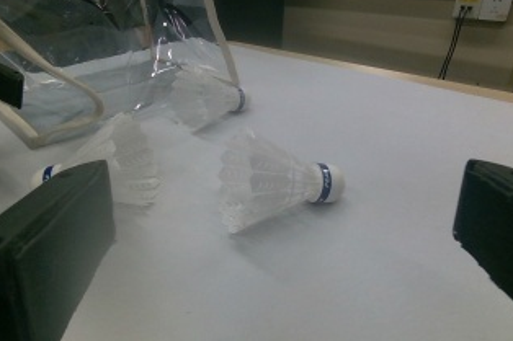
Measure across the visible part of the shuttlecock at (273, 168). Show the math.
Physical span ≈ 4.3 cm
Endpoints: (263, 138), (286, 208)
Apparent span = sqrt((286 - 263)^2 + (208 - 138)^2) = 74 px
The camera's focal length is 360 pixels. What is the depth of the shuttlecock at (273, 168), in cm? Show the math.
Depth = focal length * physical span / apparent span = 360 * 4.3 / 74 = 20.9 cm
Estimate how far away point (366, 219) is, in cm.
22.3
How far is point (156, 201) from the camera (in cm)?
24.6
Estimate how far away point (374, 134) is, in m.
0.33
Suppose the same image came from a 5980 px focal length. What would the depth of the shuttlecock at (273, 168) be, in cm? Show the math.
Depth = focal length * physical span / apparent span = 5980 * 4.3 / 74 = 347.5 cm
